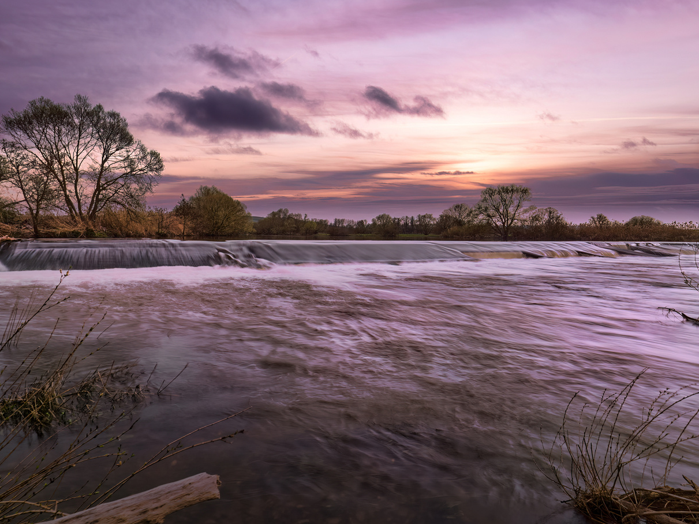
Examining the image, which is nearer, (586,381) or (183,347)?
(586,381)

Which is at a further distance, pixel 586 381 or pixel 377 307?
pixel 377 307

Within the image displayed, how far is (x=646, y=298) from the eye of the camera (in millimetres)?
9260

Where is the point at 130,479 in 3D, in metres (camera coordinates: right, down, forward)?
(-1.23, 1.23, 2.39)

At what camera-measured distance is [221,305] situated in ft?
25.0

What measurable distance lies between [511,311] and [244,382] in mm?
5514

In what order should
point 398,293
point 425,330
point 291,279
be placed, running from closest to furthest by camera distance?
point 425,330 → point 398,293 → point 291,279

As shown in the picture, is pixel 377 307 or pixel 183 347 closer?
pixel 183 347

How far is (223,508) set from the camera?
7.26ft

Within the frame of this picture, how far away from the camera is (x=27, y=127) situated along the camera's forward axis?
2424 centimetres

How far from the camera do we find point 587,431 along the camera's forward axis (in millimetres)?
3028

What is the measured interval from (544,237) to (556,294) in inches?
930

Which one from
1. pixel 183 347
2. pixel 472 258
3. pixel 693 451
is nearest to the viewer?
pixel 693 451

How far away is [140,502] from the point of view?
1.58 metres

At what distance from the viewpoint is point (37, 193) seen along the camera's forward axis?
2048 cm

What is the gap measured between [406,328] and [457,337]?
2.75ft

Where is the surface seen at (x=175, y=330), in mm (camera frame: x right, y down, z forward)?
(-2410, 956, 5767)

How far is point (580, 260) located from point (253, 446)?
20821 millimetres

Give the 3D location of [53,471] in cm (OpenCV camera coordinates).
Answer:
(-174, 123, 249)

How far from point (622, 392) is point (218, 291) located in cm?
766

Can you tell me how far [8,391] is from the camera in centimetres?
333

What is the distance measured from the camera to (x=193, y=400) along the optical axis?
11.5ft

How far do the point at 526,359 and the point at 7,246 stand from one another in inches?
616
